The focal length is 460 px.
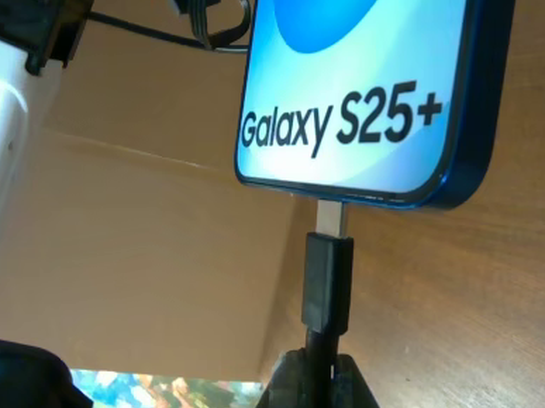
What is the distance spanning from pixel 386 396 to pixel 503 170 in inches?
10.52

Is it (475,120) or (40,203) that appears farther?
(40,203)

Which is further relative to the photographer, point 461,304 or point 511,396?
point 461,304

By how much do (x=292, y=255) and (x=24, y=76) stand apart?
25.94 inches

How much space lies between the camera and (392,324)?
49.5 centimetres

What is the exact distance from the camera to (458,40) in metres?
0.060

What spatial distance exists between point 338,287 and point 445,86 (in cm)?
4.3

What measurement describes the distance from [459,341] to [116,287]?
23.90 inches

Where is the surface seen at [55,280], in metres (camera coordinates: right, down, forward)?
(-0.351, 0.126, 0.791)

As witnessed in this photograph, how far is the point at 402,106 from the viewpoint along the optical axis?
0.068 meters

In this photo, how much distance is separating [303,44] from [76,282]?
2.601ft

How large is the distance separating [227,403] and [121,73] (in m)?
2.012

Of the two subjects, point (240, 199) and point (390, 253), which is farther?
point (240, 199)

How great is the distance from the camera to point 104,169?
0.771m

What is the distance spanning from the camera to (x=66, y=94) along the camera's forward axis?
2.421 ft

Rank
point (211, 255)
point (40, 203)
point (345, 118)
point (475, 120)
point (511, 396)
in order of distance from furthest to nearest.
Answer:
1. point (211, 255)
2. point (40, 203)
3. point (511, 396)
4. point (345, 118)
5. point (475, 120)

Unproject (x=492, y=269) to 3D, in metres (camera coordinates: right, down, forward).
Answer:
(0.185, 0.055, 0.365)

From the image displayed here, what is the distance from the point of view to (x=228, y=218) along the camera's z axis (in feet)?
2.736

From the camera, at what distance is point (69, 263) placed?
79.0cm

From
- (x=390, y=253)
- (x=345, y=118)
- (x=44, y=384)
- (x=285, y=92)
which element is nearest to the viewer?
(x=345, y=118)

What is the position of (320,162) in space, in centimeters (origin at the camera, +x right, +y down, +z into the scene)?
(0.9, -0.8, 8.5)

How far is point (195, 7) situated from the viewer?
0.819 feet

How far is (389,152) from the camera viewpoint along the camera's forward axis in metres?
0.069
